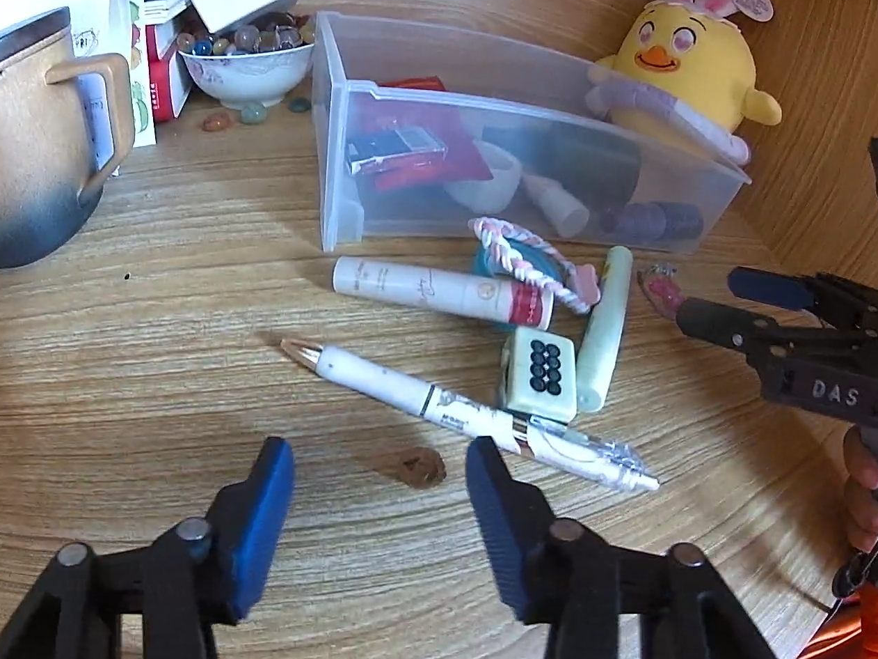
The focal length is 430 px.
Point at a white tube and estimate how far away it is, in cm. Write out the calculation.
Position in the image: (398, 283)
Edge pixels: (333, 272), (552, 308)
Size in pixels = √((552 − 333)² + (308 − 272)²) = 222 px
Physical size ≈ 8.2 cm
Distance = focal length × physical size ÷ size in pixels = 430 × 8.2 ÷ 222 = 15.9 cm
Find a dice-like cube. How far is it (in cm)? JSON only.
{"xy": [538, 362], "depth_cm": 14.3}
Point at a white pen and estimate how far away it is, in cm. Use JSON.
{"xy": [615, 466], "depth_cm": 12.7}
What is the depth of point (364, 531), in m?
0.12
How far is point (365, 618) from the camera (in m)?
0.10
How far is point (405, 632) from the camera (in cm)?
9.9
